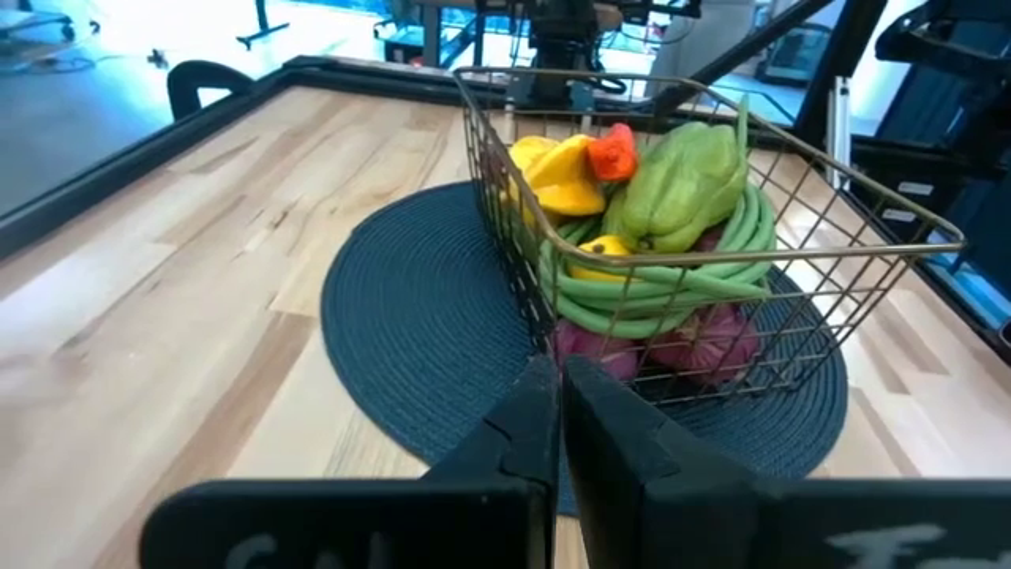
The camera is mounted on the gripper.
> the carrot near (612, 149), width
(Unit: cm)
3.0 centimeters
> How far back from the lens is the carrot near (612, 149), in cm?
33.2 centimeters
